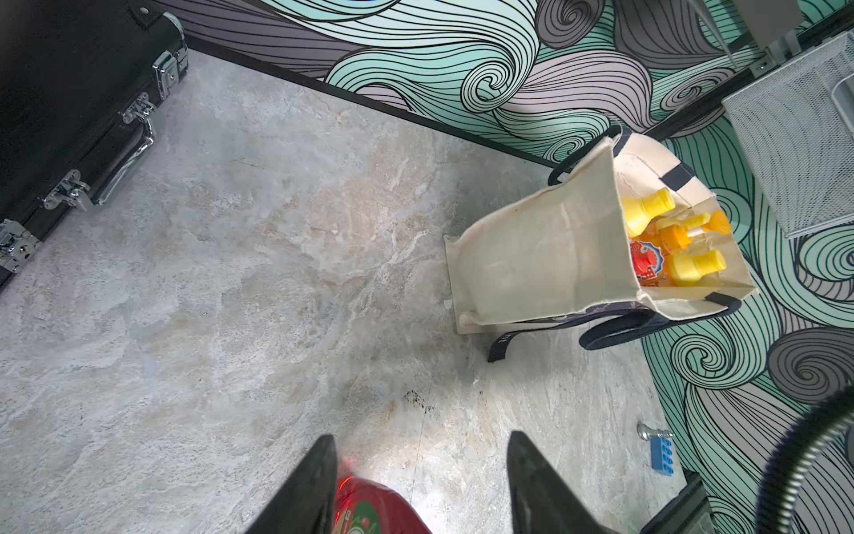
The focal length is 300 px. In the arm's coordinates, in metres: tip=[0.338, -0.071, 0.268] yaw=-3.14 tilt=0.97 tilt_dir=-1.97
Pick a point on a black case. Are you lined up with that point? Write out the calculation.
Black case: pixel (90, 56)
Going straight down, the gripper lands at: (293, 418)
Offset right in the picture ~ -0.216 m
Offset up in the picture ~ 0.269 m
Picture right, in the arm's axes = (cos(yaw), sin(yaw)) = (cos(-3.14), sin(-3.14)) = (-1.000, -0.002)
Picture up, in the arm's axes = (-sin(yaw), cos(yaw)) = (0.002, -1.000)
Move = offset right * picture right + offset up * picture up = -0.216 * (-1.000, -0.002) + 0.269 * (0.002, -1.000) = (0.217, -0.269) m
Target = tip + move = (0.338, -0.071) + (0.217, -0.269) = (0.555, -0.340) m
Length of the move = sqrt(0.217**2 + (-0.269)**2) = 0.346 m
Lined up (within 0.02 m)? 0.346 >= 0.02, so no
